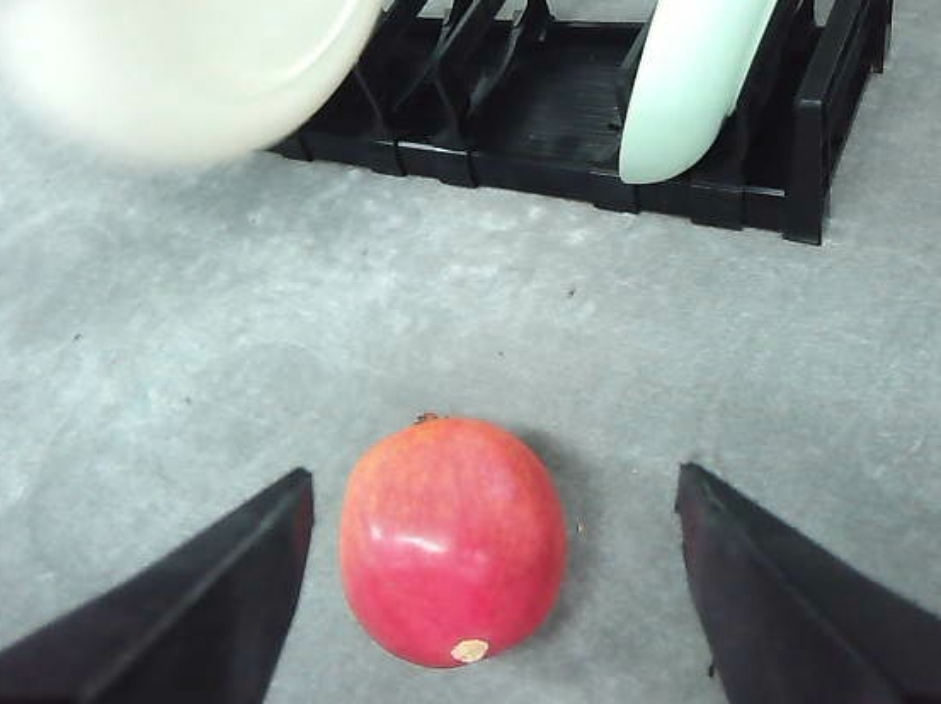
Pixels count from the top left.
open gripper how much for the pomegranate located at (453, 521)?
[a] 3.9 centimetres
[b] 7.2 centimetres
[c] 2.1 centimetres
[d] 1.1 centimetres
[b] 7.2 centimetres
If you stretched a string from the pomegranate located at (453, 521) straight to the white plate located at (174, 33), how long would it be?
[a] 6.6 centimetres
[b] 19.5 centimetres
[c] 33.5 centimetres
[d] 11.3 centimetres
[b] 19.5 centimetres
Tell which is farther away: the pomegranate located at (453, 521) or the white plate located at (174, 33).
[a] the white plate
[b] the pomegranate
[a] the white plate
